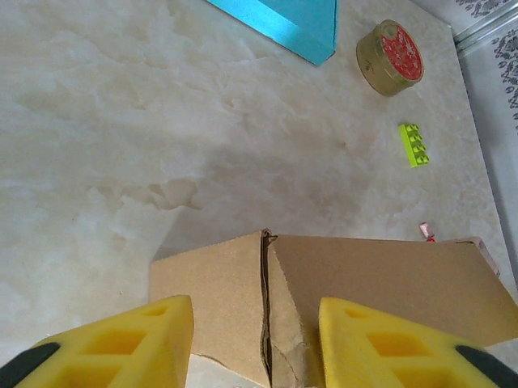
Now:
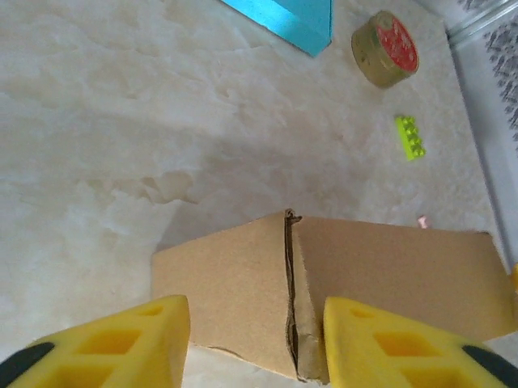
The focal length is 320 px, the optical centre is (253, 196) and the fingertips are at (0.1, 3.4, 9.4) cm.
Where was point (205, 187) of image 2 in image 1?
[209, 193]
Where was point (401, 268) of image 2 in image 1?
[385, 278]
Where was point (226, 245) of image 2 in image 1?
[212, 259]
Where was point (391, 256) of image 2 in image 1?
[375, 268]
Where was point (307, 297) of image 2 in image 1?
[290, 307]
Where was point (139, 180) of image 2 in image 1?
[146, 187]
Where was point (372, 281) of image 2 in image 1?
[358, 290]
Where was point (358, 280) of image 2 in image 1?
[343, 289]
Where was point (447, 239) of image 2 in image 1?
[432, 250]
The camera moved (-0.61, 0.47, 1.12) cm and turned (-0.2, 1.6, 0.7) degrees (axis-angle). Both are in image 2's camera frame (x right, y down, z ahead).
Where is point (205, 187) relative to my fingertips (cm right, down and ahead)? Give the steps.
Match in image 1: (209, 193)
Lens distortion: small
With the camera's turn undone = (209, 193) rotated by (0.2, -1.6, -0.7) degrees = (200, 192)
Parallax in x = 200 - 205 = -5 px, too small to triangulate
Estimated depth ≈ 26.1 cm
Right of the camera = (x - centre x) · depth / focal length = (205 - 253) · 26.1 / 320 = -3.9 cm
Down from the camera = (y - centre y) · depth / focal length = (187 - 196) · 26.1 / 320 = -0.7 cm
Offset = (right, down, depth) - fingertips = (-3.9, -0.7, 26.1) - (0.1, 3.4, 9.4) = (-4.0, -4.1, 16.7) cm
Between the fingers? no
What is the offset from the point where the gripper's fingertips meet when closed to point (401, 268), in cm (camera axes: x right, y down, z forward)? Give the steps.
Match in image 1: (385, 278)
Lens distortion: small
With the camera's turn undone = (385, 278) rotated by (0.2, -1.6, -0.7) degrees = (376, 274)
Parallax in x = 376 - 401 = -25 px
Pixels from centre = 376 - 253 = 123 px
Depth = (focal length · move right - pixels from centre · move ahead) / parallax = (320 · (-0.61) - 123 · 1.12) / (-25) = (-195.2 - 137.76) / (-25) = -332.96 / (-25) = 13.3 cm
Right of the camera = (x - centre x) · depth / focal length = (401 - 253) · 13.3 / 320 = 6.2 cm
Down from the camera = (y - centre y) · depth / focal length = (268 - 196) · 13.3 / 320 = 3.0 cm
Offset = (right, down, depth) - fingertips = (6.2, 3.0, 13.3) - (0.1, 3.4, 9.4) = (6.1, -0.4, 3.9) cm
Between the fingers? no
